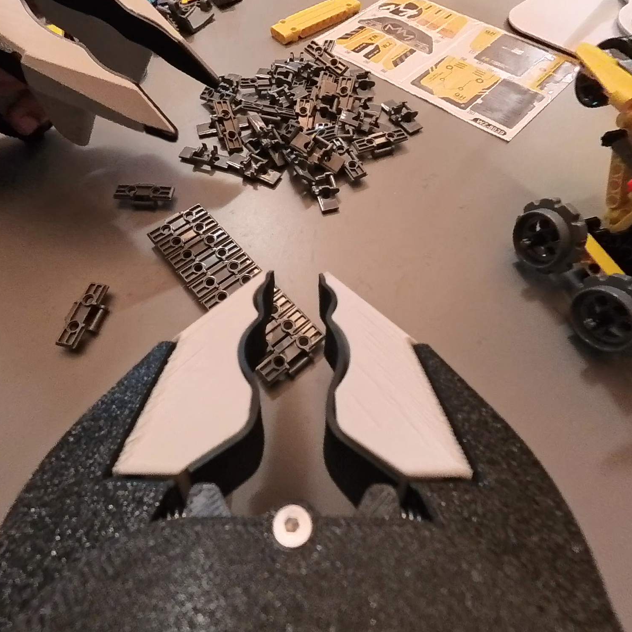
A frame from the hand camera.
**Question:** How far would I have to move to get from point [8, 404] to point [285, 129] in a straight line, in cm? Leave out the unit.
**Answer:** 22.7

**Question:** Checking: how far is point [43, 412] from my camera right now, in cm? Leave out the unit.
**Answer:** 16.1

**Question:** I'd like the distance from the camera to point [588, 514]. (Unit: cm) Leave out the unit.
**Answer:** 15.0

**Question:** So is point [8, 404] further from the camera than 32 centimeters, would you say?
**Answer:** no

